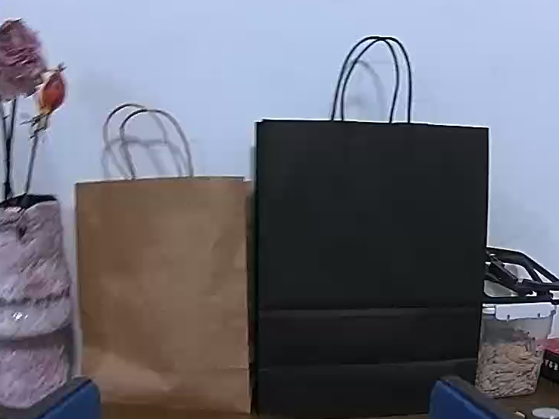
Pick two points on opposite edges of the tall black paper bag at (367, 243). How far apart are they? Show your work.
True size ≈ 32.9 cm
Opposite edges: (366, 417), (369, 121)
Size in pixels = √((369 - 366)² + (417 - 121)²) = 296 px
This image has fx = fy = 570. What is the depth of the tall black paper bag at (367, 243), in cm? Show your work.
Distance = focal length · true size / size in pixels = 570 · 32.9 / 296 = 63.4 cm
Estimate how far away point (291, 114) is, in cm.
66.9
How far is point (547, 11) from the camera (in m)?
0.657
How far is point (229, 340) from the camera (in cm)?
62.9
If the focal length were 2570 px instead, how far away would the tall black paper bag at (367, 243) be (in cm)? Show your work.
Distance = focal length · true size / size in pixels = 2570 · 32.9 / 296 = 285.7 cm
